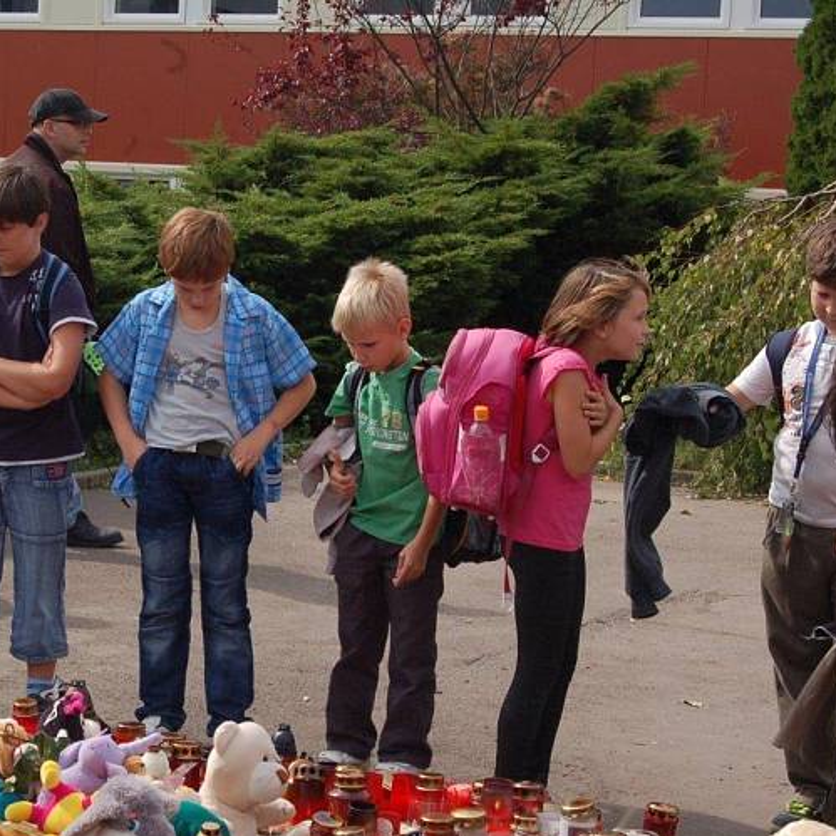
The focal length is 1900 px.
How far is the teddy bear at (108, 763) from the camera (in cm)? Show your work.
Edges: (73, 789), (157, 733)
Physical span ≈ 24.6 cm
Span in pixels = √((157 − 73)² + (789 − 733)²) = 101 px
Distance = focal length × physical span / span in pixels = 1900 × 24.6 / 101 = 462.8 cm
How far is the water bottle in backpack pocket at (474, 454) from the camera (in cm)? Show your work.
Edges: (488, 407), (472, 512)
Physical span ≈ 29.8 cm
Span in pixels = √((488 − 472)² + (512 − 407)²) = 106 px
Distance = focal length × physical span / span in pixels = 1900 × 29.8 / 106 = 534.2 cm
